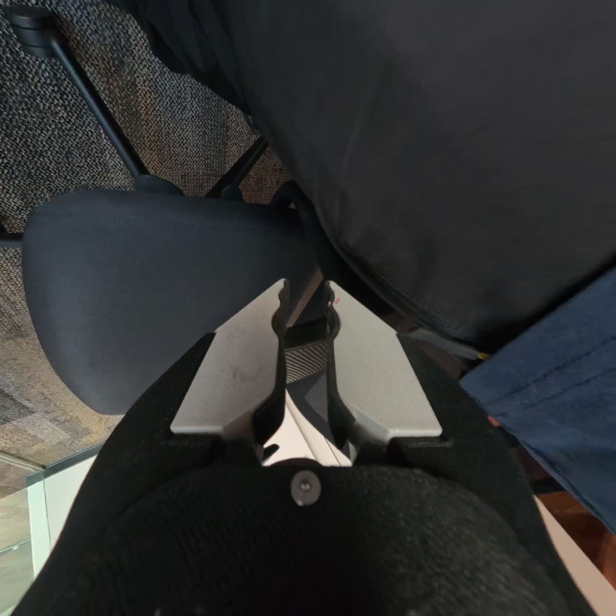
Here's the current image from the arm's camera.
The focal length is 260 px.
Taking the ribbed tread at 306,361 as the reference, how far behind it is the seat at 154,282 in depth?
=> 5 inches.
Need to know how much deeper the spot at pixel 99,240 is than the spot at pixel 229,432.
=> 8 inches.
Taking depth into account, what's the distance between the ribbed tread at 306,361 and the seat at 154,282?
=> 10 inches.
